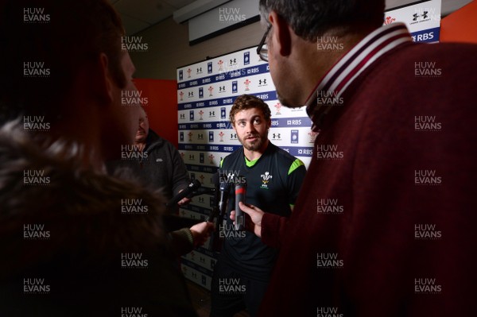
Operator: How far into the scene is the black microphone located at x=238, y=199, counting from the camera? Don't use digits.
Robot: Thirty inches.
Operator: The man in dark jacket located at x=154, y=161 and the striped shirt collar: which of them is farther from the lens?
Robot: The man in dark jacket.
